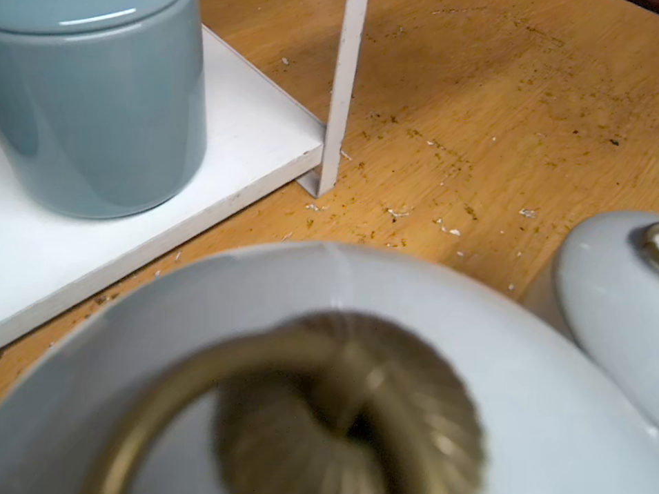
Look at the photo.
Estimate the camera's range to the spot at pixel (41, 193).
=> 15.7 centimeters
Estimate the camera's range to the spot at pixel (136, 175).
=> 15.7 centimeters
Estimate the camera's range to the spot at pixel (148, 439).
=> 6.7 centimeters
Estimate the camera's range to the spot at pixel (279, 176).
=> 20.4 centimeters
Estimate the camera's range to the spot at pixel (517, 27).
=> 39.1 centimeters
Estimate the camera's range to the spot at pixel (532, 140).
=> 30.1 centimeters
